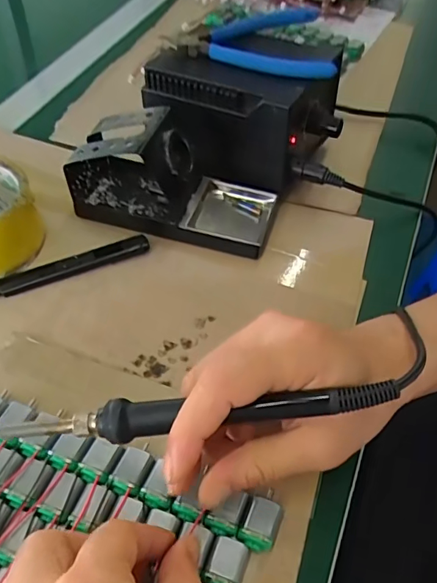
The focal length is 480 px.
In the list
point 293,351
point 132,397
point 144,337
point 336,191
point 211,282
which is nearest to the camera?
point 293,351

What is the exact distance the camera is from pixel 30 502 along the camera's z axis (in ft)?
0.82

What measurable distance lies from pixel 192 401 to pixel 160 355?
0.409ft

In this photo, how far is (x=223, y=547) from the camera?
0.774 feet

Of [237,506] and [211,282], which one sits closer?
[237,506]

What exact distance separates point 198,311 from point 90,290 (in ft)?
0.28

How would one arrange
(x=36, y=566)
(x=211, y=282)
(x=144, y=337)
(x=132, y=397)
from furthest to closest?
(x=211, y=282), (x=144, y=337), (x=132, y=397), (x=36, y=566)

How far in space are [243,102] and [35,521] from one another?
332 mm

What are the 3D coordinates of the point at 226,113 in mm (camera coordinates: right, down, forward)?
(7, -140, 409)

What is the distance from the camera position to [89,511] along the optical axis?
24.8 centimetres

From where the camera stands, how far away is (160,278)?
37.9cm

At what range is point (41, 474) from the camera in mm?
261

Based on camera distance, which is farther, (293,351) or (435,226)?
(435,226)

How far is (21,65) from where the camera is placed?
1172 mm

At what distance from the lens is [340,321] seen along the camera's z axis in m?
0.37

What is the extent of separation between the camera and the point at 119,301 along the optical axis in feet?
1.19

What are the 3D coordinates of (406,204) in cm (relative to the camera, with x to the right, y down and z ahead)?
(16.5, -7.4, 43.7)

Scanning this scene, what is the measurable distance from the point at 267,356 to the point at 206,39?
32.9 cm

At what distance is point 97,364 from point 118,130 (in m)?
0.20

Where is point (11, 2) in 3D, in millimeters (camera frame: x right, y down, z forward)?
(-427, -588, 1090)

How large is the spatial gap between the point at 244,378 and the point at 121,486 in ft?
0.35

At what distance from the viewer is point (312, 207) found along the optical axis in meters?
0.44

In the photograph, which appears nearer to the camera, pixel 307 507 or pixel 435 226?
pixel 307 507
